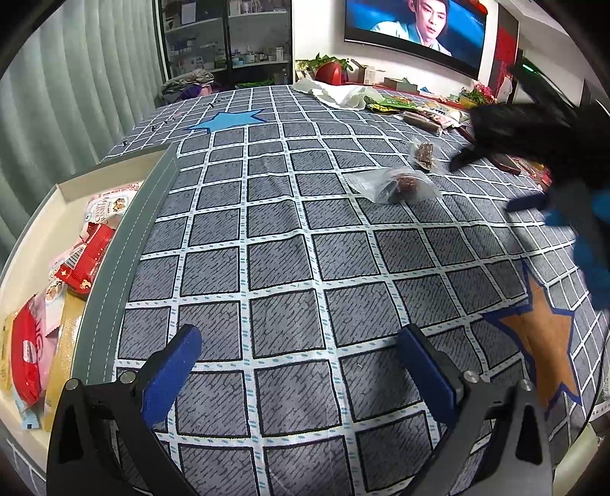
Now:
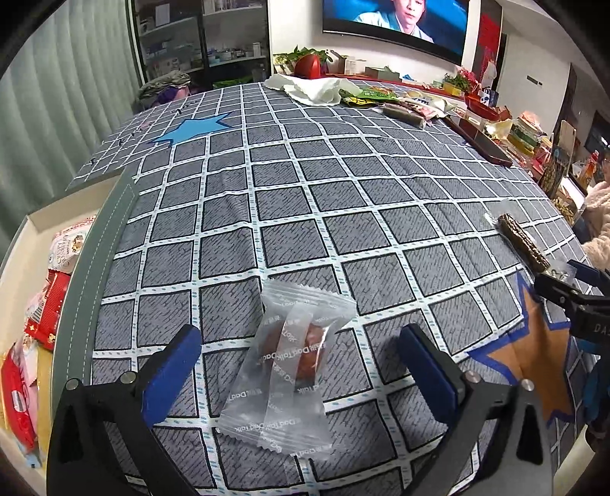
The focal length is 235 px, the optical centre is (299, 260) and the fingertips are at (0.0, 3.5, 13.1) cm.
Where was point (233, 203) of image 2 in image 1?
[276, 182]
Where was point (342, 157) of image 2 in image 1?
[369, 153]
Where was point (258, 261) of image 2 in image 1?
[302, 224]
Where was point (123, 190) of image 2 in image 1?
[168, 163]
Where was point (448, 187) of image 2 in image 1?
[461, 185]
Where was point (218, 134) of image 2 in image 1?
[256, 126]
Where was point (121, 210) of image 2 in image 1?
[165, 181]
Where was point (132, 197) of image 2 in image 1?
[174, 171]
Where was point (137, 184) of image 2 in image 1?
[178, 162]
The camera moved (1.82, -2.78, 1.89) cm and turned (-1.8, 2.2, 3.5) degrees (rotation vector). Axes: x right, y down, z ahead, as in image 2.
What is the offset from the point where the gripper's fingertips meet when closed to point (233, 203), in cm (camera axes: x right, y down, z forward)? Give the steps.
Match in image 1: (276, 182)
Lens distortion: small
With the camera's turn undone = (276, 182) rotated by (1.8, -2.2, -3.5) degrees = (262, 175)
Parallax in x = 262 − 233 = 29 px
Pixels from centre = 262 − 299 = -37 px
Depth = (focal length × move right − pixels from centre × move ahead) / parallax = (235 × 1.82 − (-37) × 1.89) / 29 = (427.7 − (-69.93)) / 29 = 497.63 / 29 = 17.2 cm
Right of the camera ≈ -5.1 cm
Down from the camera ≈ -4.4 cm
From the fingertips = (right, down, depth) − fingertips = (-5.1, -4.4, 17.2) − (0.0, 3.5, 13.1) = (-5.1, -7.9, 4.1) cm
Between the fingers? no
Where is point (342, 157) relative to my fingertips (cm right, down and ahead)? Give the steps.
Match in image 1: (369, 153)
Lens distortion: too large to triangulate
Estimated depth ≈ 20.6 cm
Right of the camera ≈ 4.2 cm
Down from the camera ≈ -9.8 cm
From the fingertips = (right, down, depth) − fingertips = (4.2, -9.8, 20.6) − (0.0, 3.5, 13.1) = (4.2, -13.3, 7.5) cm
Between the fingers? no
